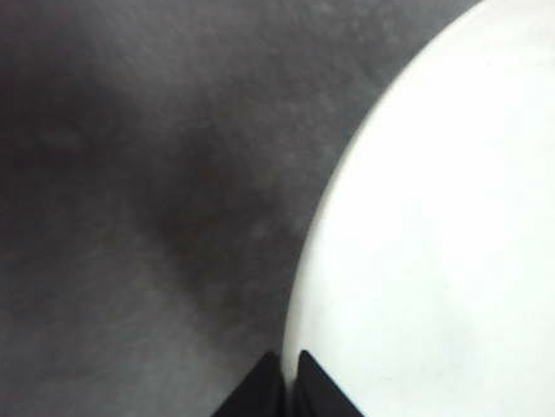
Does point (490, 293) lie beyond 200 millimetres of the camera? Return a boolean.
False
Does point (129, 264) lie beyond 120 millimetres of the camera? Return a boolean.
True
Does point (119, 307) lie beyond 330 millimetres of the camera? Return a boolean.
False
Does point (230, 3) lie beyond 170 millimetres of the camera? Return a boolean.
True
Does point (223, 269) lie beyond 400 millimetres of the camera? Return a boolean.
False
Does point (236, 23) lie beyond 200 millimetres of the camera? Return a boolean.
True
